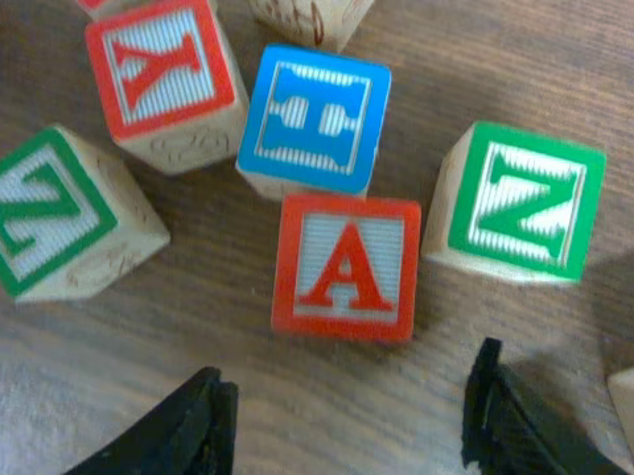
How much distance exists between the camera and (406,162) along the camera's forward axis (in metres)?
0.12

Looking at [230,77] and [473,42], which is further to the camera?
[473,42]

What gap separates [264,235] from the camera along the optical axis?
0.406 feet

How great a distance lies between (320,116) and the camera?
94 mm

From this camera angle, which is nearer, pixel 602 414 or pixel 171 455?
pixel 171 455

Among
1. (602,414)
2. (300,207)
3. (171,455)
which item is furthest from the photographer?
(602,414)

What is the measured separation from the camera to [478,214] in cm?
9.1

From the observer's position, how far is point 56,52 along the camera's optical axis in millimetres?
133

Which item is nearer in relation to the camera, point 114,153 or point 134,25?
point 134,25

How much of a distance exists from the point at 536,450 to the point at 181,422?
0.05 m

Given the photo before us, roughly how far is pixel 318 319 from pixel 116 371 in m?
0.07

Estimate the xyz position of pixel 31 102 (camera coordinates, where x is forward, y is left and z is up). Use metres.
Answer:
(0.132, 0.087, 0.041)

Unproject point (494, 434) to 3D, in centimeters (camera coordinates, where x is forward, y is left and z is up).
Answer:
(7.8, -3.3, -3.6)

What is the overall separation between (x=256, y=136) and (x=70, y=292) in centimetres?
6.4

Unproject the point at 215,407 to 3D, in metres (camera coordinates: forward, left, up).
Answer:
(0.086, 0.020, -0.034)

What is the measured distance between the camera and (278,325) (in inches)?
3.55

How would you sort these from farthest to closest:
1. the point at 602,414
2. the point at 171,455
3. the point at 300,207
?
the point at 602,414
the point at 300,207
the point at 171,455

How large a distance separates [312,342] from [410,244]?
46 millimetres

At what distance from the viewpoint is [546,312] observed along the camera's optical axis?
0.384 feet

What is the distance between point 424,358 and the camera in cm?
11.8

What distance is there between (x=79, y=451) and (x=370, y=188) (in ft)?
0.36

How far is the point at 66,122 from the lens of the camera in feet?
0.43
